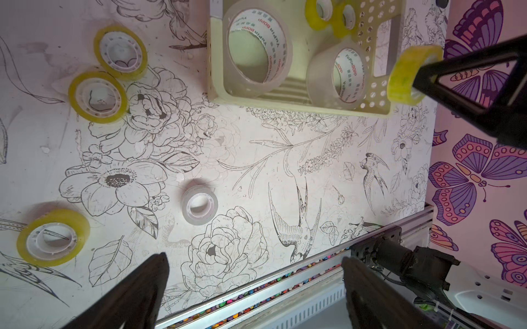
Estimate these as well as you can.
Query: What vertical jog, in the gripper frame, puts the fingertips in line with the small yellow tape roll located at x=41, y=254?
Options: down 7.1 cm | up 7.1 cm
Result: down 7.1 cm
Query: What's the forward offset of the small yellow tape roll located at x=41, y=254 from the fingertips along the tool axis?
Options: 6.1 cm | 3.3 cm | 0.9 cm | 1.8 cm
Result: 6.1 cm
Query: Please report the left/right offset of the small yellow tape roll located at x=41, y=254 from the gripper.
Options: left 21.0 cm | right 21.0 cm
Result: left 21.0 cm
